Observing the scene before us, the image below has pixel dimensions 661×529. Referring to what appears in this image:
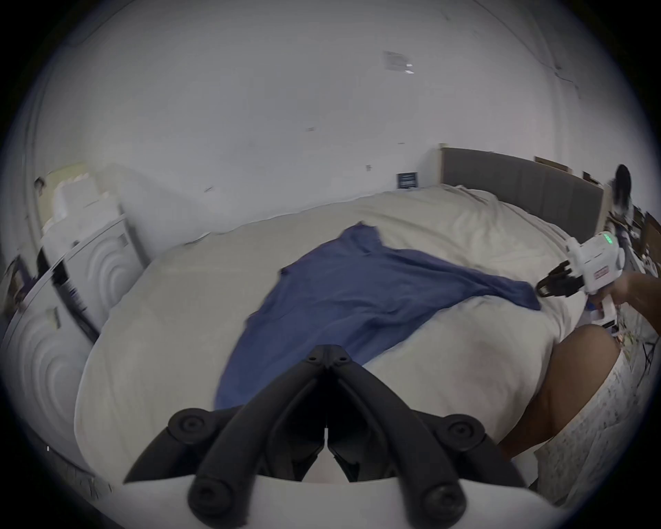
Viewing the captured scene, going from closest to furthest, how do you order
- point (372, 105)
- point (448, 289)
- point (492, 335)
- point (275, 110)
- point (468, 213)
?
point (492, 335)
point (448, 289)
point (468, 213)
point (275, 110)
point (372, 105)

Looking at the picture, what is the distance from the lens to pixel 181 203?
918 mm

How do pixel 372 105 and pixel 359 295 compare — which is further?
pixel 372 105

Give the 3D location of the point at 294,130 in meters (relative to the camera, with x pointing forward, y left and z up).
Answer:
(0.927, 0.206, 0.764)

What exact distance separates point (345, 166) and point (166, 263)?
44.97 inches

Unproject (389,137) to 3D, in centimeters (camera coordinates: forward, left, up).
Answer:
(108.5, -39.3, 85.2)

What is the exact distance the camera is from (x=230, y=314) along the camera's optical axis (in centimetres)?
41.9

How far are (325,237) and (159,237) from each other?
3.736ft

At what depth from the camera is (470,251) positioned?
501 mm

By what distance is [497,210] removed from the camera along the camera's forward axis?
0.70 metres

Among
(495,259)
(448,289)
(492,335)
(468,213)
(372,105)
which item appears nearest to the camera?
(492,335)

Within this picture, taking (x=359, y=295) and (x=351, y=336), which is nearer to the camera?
(x=351, y=336)

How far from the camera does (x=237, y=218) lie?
1074 mm

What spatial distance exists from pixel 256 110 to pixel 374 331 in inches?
46.74

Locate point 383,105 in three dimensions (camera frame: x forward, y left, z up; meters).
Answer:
(0.963, -0.343, 1.034)

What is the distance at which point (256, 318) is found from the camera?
39.0 centimetres

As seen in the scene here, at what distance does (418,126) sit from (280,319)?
1.50 m

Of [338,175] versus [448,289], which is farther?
[338,175]

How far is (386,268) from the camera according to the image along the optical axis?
0.48 m

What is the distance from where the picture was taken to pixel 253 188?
1021mm

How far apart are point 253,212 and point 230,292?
0.74 meters

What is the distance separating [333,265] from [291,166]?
0.80m

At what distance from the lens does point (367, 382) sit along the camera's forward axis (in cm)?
6.7
